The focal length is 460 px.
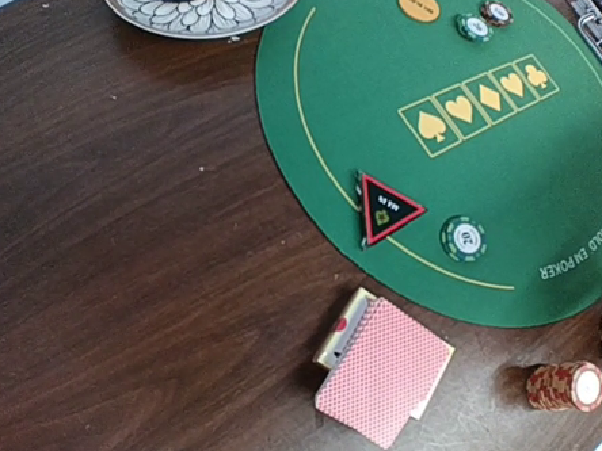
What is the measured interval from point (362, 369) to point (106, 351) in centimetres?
18.9

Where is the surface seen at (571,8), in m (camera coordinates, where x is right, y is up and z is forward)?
(0.389, 0.332, 0.542)

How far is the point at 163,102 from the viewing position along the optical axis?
382 mm

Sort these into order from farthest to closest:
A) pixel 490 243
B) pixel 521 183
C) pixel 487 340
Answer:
pixel 521 183, pixel 490 243, pixel 487 340

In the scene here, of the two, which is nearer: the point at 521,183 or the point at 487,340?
the point at 487,340

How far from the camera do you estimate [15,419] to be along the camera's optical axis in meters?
0.28

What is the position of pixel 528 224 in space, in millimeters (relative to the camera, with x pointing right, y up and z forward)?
(219, 3, 403)

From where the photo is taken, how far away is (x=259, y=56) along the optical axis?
0.41 metres

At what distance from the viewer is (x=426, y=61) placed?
443 millimetres

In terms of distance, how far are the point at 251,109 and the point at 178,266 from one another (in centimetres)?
15.1

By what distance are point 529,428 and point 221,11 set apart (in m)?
0.49

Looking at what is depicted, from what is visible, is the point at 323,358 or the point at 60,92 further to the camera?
the point at 60,92

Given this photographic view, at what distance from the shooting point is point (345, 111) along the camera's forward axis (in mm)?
405

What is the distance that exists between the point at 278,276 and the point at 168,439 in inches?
5.91

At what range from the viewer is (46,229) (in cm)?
33.2

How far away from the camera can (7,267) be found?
31.8 cm

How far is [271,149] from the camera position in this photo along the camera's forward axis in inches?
15.04

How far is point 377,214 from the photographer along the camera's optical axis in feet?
1.21

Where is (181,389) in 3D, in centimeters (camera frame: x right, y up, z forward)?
(-9.0, -11.8, 31.3)

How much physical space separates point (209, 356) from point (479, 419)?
227 mm

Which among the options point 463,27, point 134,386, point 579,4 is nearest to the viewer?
point 134,386

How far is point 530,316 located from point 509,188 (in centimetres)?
12.6

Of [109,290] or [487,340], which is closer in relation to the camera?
[109,290]
